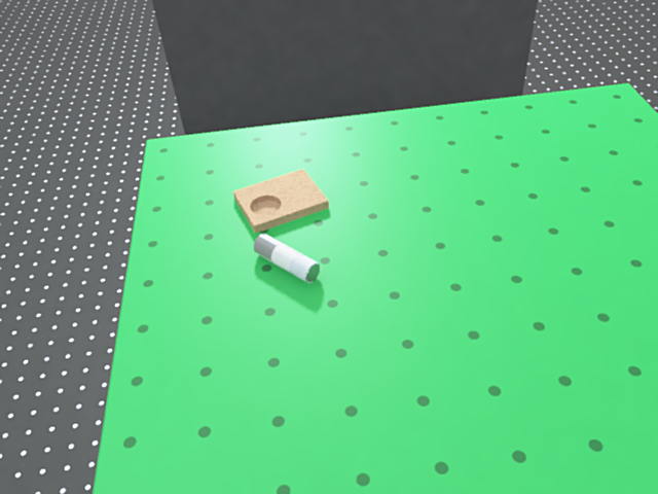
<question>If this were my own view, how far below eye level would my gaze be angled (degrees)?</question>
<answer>43</answer>
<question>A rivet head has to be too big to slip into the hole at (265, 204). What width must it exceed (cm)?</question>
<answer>3</answer>
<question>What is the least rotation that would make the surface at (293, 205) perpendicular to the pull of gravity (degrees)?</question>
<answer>0</answer>
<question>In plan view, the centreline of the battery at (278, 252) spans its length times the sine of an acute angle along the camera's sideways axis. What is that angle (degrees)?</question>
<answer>47</answer>
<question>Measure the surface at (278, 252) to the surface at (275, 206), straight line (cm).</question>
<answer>9</answer>
